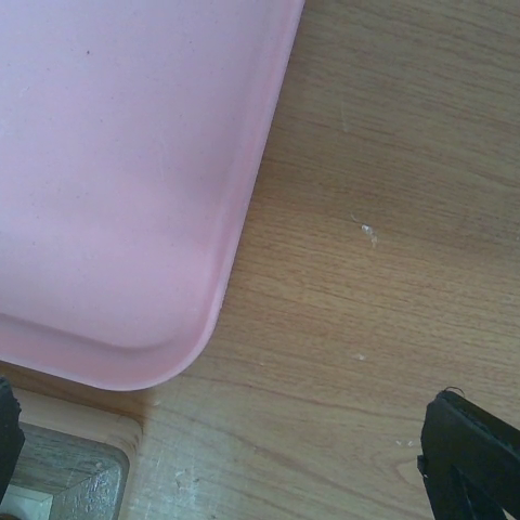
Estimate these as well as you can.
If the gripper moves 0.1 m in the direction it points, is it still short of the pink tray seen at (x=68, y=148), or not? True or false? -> False.
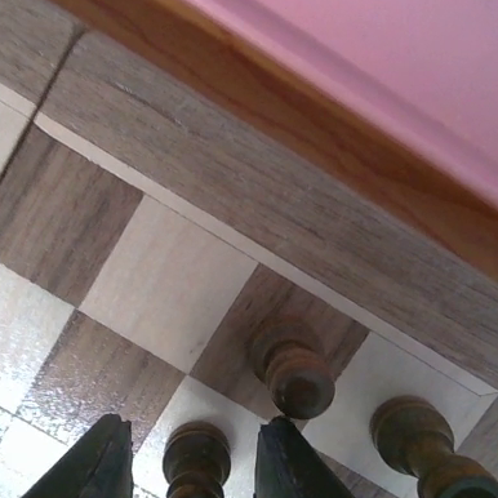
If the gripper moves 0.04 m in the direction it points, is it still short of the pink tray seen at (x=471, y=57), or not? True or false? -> True.
